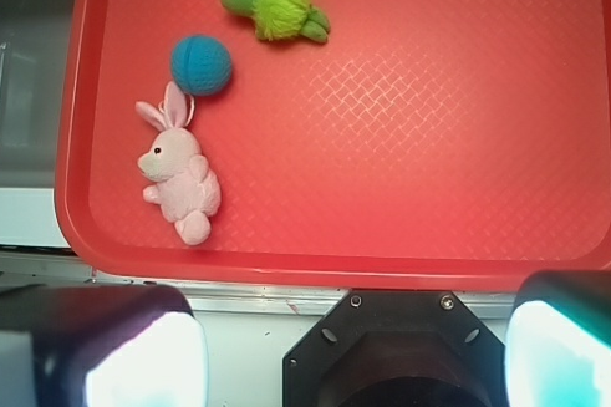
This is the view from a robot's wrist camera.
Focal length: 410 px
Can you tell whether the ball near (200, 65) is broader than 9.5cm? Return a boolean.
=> False
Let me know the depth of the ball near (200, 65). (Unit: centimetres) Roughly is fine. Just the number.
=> 29
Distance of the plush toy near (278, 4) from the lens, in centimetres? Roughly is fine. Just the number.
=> 30
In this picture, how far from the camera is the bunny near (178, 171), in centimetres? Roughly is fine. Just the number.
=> 29
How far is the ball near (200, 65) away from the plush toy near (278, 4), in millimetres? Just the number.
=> 71
